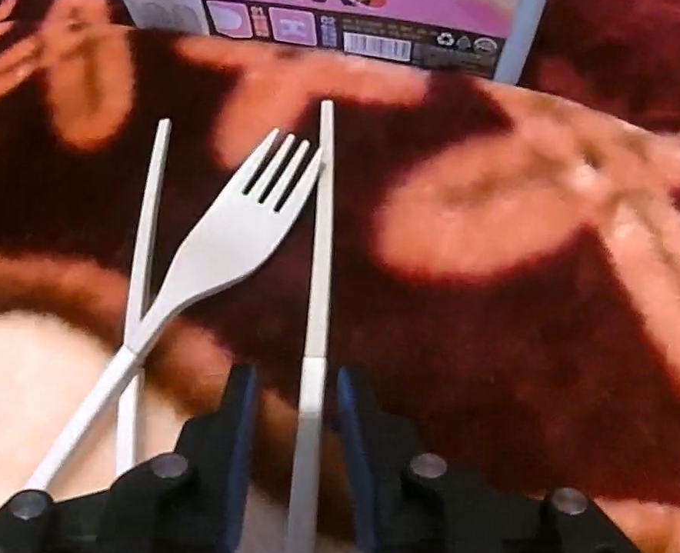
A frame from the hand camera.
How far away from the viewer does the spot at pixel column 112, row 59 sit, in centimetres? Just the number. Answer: 17.5
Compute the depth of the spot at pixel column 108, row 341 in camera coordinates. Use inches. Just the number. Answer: 5.1
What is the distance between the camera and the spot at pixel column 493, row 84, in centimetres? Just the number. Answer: 16.1
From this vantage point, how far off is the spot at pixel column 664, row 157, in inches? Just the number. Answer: 5.8
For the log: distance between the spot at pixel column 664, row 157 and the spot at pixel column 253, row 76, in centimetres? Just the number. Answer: 16.3
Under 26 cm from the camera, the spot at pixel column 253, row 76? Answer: Yes
